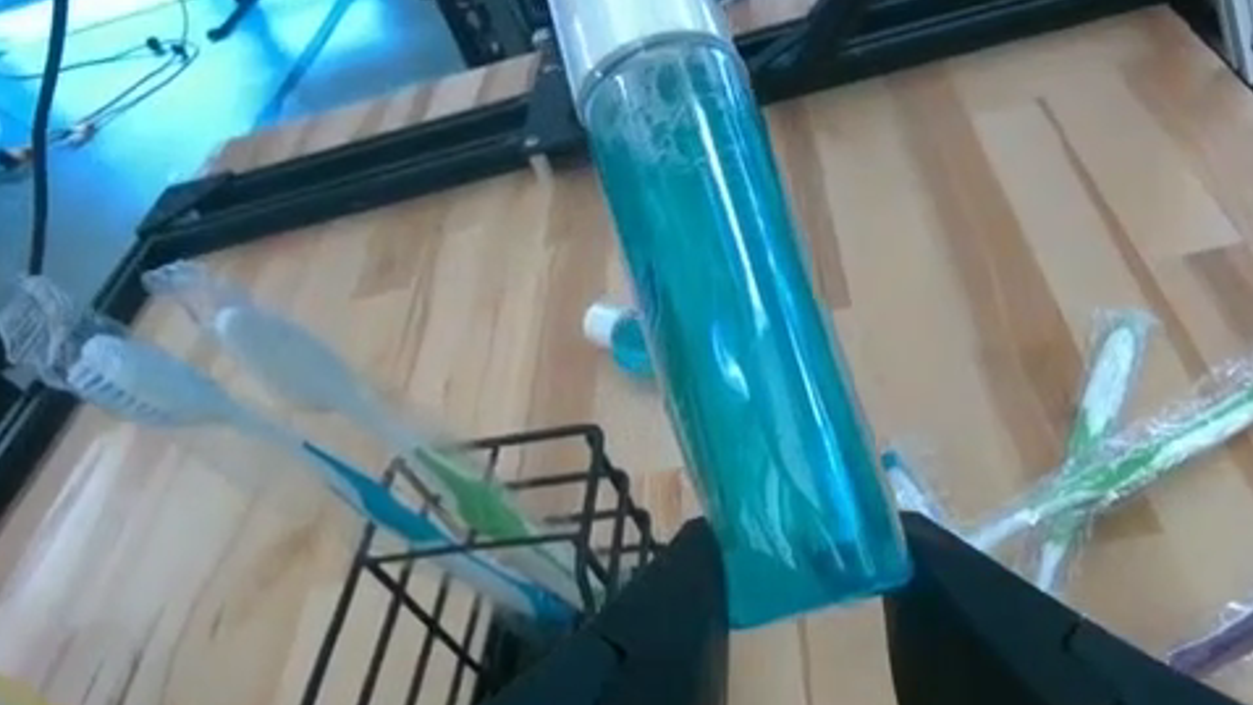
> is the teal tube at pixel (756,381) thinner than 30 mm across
yes
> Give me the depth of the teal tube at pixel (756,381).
~9.0 cm
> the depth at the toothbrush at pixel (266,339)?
~18.1 cm
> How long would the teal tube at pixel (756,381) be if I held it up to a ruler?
~6.7 cm
